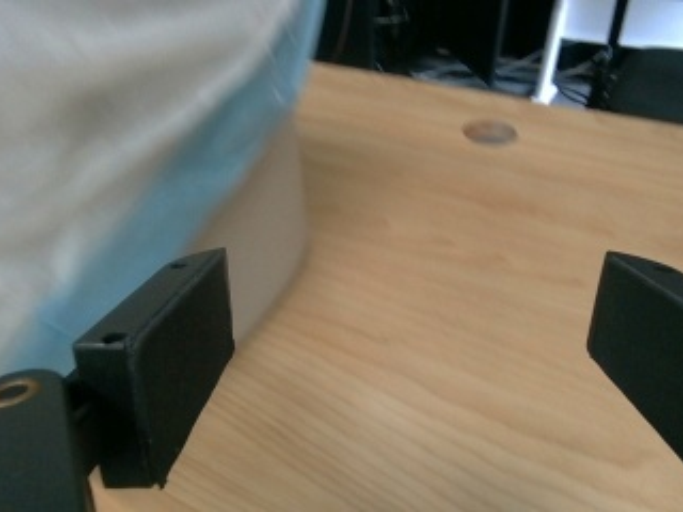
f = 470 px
Operator: Estimate the true distance between the point at (161, 114) and the point at (103, 30). Give it in cm. Number only.
Robot: 2.7
Operator: In terms of distance to the camera, which is greater: the point at (325, 306) or the bag at (50, 137)?
Robot: point at (325, 306)
Operator: depth of the point at (161, 114)
Give it in cm. Number only.
Robot: 15.1
Operator: What depth would a depth sensor at the camera report for the point at (176, 440) in cm? Number only.
Robot: 7.3
Operator: In three-dimensional space, how far apart are the point at (538, 323) and the bag at (50, 137) in cm? Number only.
Robot: 24.6
Operator: From where this photo was taken, how far away is the point at (391, 45) in cm? Number only.
Robot: 186.2
Operator: Is the camera more than 20 centimetres away from the point at (602, 242)?
Robot: yes
